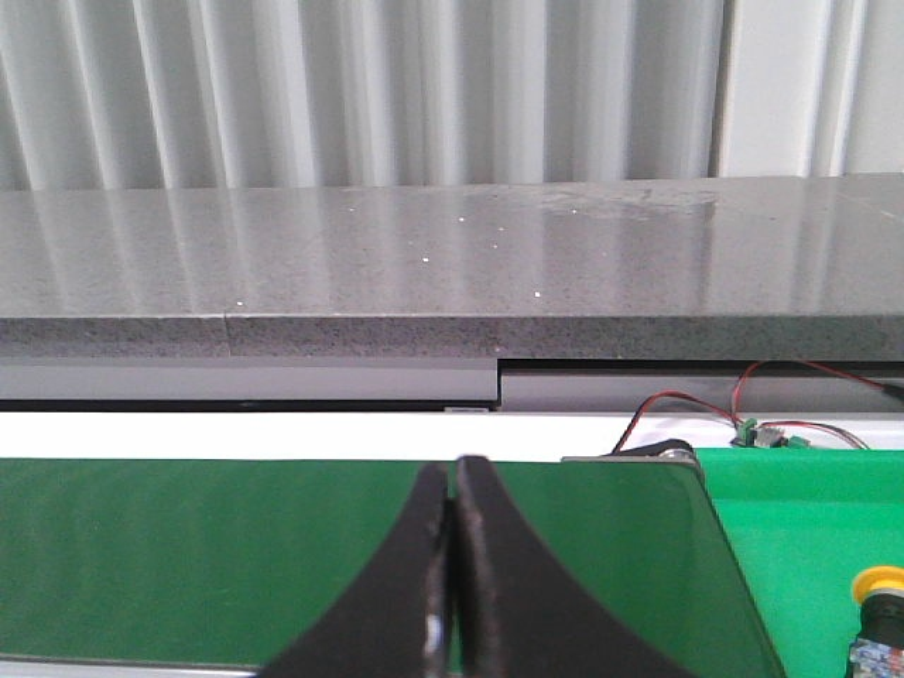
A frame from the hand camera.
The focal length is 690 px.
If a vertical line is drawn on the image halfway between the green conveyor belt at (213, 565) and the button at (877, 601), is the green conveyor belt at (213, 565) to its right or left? left
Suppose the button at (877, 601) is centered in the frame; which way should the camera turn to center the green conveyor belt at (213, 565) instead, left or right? left
